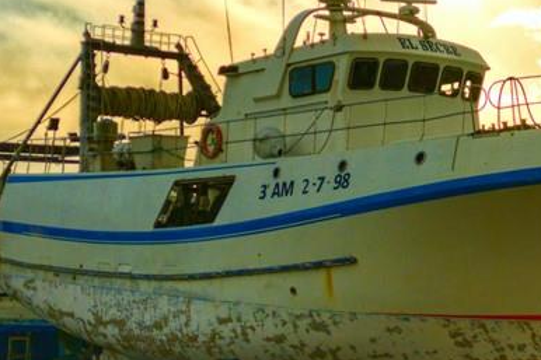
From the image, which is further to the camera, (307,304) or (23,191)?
(23,191)

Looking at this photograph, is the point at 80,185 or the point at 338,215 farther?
the point at 80,185

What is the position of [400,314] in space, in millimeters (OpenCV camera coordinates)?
(1690, 1752, 12464)

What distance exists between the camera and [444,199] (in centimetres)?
1185

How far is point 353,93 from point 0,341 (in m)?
14.8

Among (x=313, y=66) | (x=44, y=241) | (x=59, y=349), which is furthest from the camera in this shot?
(x=59, y=349)

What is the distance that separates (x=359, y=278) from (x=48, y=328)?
14606mm

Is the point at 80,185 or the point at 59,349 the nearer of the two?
the point at 80,185

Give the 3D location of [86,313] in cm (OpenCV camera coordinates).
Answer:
(-322, 233, 1736)

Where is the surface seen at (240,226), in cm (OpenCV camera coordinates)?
(-44, 68, 1432)

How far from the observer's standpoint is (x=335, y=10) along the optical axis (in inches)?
642

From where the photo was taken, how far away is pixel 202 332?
1479 cm

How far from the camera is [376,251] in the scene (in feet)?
41.2

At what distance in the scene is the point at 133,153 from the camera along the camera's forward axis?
1830cm

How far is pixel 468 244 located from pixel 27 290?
10.3 m

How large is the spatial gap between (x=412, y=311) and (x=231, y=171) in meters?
3.96

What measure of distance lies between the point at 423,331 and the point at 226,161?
5.13 metres

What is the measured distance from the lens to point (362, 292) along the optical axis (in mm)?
12697

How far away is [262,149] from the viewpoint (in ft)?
49.7

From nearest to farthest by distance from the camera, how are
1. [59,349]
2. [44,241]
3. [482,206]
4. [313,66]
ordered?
[482,206] < [313,66] < [44,241] < [59,349]

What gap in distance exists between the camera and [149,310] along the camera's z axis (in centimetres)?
1583

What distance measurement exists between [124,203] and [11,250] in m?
4.11

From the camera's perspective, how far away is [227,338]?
14.4 metres
